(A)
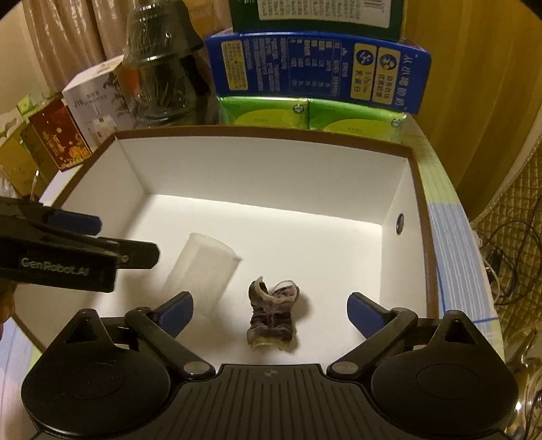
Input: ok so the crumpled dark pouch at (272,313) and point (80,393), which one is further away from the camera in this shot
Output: The crumpled dark pouch at (272,313).
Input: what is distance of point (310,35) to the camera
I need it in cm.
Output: 22.1 centimetres.
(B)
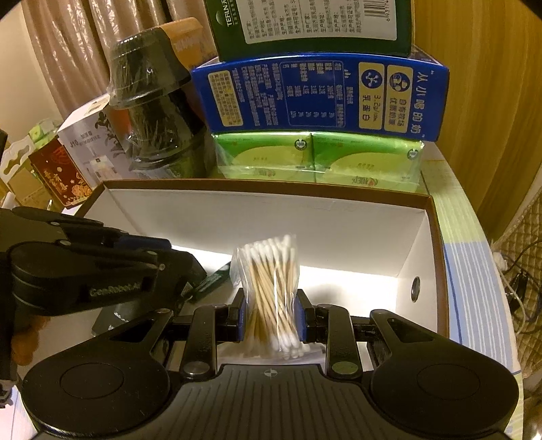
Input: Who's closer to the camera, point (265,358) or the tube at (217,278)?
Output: Point (265,358).
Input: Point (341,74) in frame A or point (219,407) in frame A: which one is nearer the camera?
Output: Point (219,407) in frame A.
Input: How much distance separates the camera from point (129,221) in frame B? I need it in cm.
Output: 30.7 centimetres.
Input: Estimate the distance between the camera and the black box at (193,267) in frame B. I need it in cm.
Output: 25.6 centimetres.
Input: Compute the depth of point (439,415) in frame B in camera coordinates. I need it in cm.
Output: 3.4 centimetres.
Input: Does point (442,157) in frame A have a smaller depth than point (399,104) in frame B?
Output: No.
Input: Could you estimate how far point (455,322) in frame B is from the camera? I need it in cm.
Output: 19.7 centimetres.
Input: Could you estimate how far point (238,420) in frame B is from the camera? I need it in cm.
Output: 4.0 centimetres.
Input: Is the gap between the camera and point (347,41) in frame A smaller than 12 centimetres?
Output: No.
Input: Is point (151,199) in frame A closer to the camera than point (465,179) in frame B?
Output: Yes.
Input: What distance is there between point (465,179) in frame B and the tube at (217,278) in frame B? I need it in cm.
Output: 62.4 centimetres.
